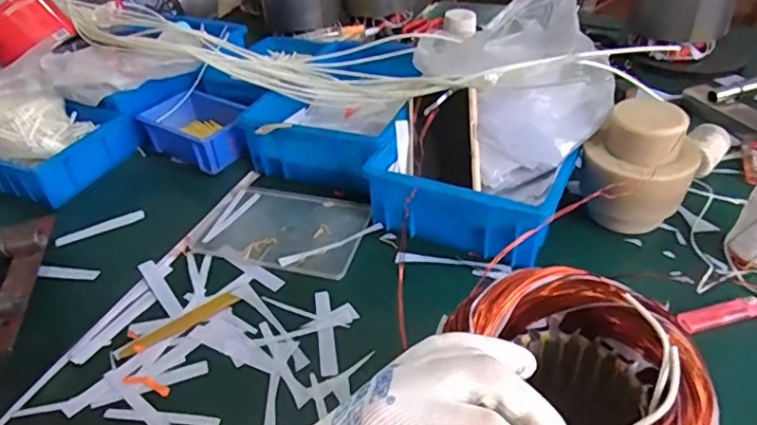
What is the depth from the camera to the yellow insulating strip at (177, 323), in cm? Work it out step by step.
Opposite edges: (115, 358), (236, 294)
Physical size across the line of sight ≈ 13.0 cm
Size in the image = sqrt((236 - 115)^2 + (358 - 294)^2) = 137 px
Focal length ≈ 560 px
Depth = focal length * physical size / size in the image = 560 * 13.0 / 137 = 53.1 cm
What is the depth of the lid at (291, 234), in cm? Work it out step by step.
Opposite edges: (207, 216), (359, 244)
Physical size across the line of sight ≈ 17.8 cm
Size in the image = sqrt((359 - 207)^2 + (244 - 216)^2) = 155 px
Depth = focal length * physical size / size in the image = 560 * 17.8 / 155 = 64.3 cm
